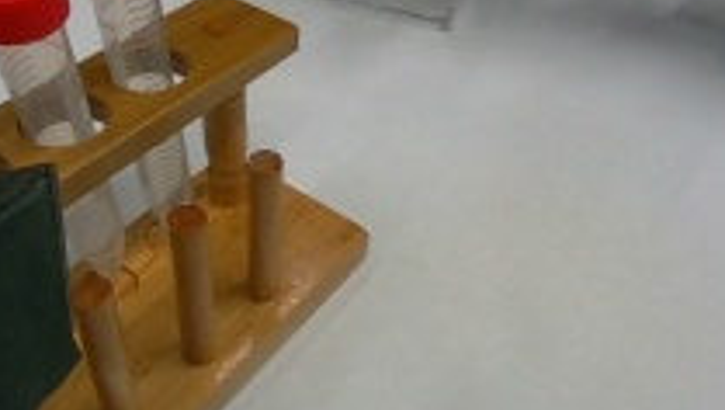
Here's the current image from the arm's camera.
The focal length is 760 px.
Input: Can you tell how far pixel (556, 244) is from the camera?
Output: about 29.1 cm
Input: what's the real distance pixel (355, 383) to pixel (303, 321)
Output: about 2.8 cm
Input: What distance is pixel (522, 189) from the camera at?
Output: about 31.2 cm
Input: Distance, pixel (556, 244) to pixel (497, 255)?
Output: about 2.4 cm
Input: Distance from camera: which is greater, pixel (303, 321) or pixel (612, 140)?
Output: pixel (612, 140)
